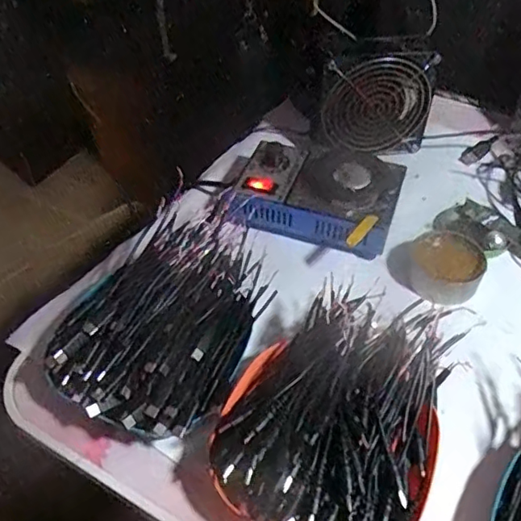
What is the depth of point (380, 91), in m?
0.57
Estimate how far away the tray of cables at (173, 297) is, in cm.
43.1
